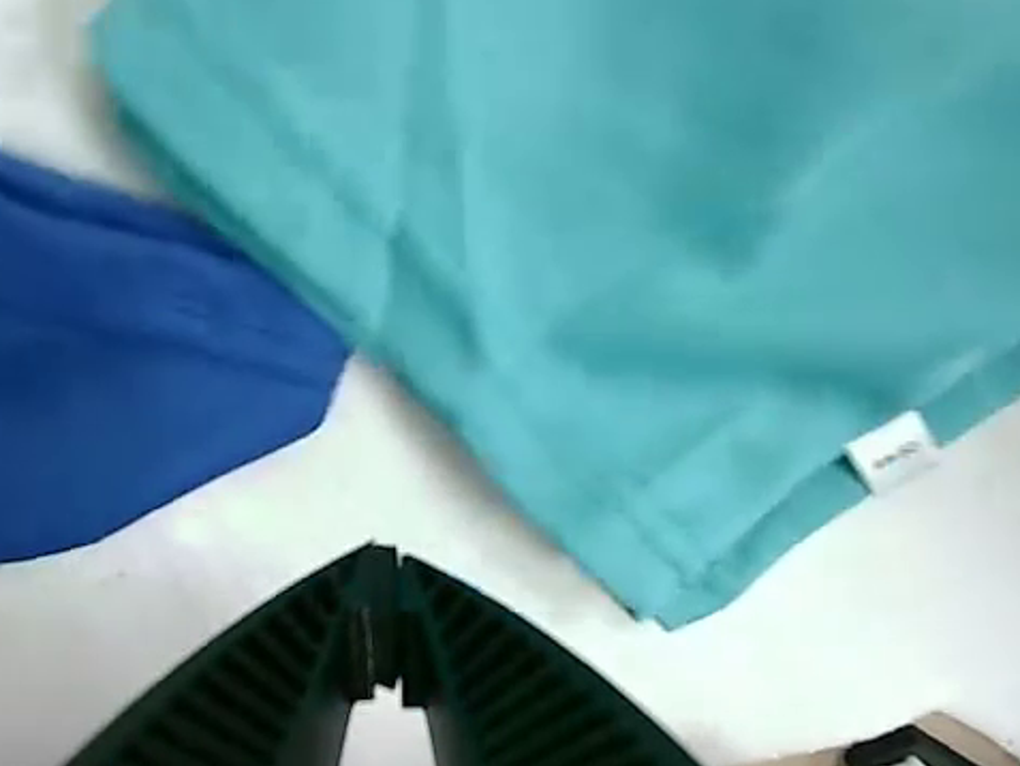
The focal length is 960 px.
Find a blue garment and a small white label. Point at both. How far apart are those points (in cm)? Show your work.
Blue garment: at (16, 354), depth ≈ 16.1 cm
Small white label: at (897, 452), depth ≈ 18.5 cm
Gap in the image plane ≈ 15.8 cm
Depth gap = 18.5 − 16.1 = 2.4 cm
Distance = √(gap in the image plane² + depth gap²) = √(15.8² + 2.4²) = 16.0 cm
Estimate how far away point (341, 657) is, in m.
0.114
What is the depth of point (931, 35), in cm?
15.2
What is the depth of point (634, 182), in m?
0.161
